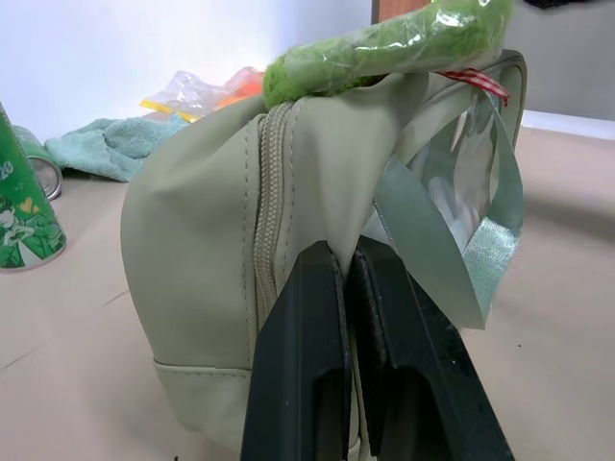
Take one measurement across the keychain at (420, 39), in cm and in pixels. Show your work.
Physical span: about 6.8 cm
Edges: (265, 72), (510, 20)
Span in the image = sqrt((510 - 265)^2 + (72 - 20)^2) = 250 px
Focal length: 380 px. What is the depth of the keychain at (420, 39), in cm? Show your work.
Depth = focal length * physical span / span in the image = 380 * 6.8 / 250 = 10.3 cm
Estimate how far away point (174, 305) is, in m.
0.12
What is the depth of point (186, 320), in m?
0.12
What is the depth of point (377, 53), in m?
0.10
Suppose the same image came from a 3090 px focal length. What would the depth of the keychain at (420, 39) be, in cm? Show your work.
Depth = focal length * physical span / span in the image = 3090 * 6.8 / 250 = 84.0 cm
